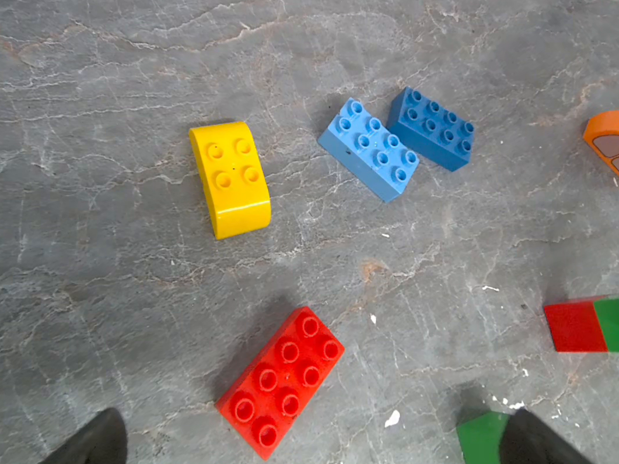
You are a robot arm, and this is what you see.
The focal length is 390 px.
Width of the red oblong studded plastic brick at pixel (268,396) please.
34 millimeters
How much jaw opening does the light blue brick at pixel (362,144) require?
36 millimeters
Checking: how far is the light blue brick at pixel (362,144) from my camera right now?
258 millimeters
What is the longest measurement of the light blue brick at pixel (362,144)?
63 millimeters
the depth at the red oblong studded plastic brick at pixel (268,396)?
192 millimeters
